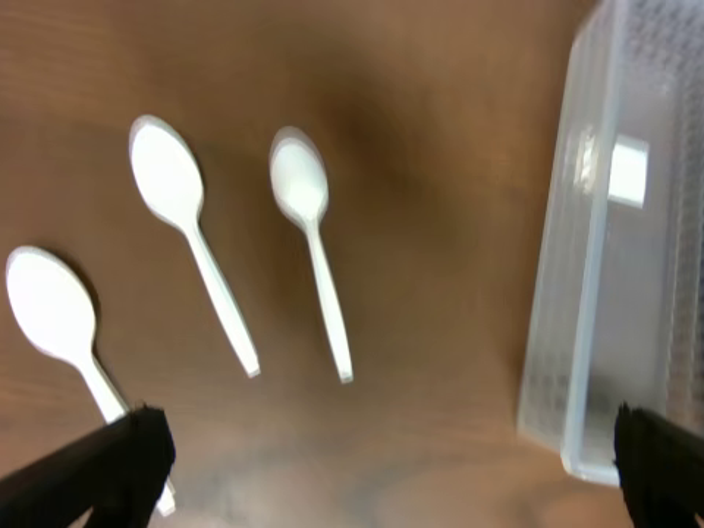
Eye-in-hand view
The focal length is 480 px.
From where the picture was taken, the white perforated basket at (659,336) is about 354 millimeters away.
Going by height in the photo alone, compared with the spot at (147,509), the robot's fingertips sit higher.
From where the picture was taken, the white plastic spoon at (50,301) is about 277 millimeters away.
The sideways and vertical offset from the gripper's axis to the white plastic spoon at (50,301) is 198 millimeters left and 69 millimeters down.
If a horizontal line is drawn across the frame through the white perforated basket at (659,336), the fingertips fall below it.
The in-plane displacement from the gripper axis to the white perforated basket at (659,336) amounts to 203 millimeters right and 132 millimeters down.
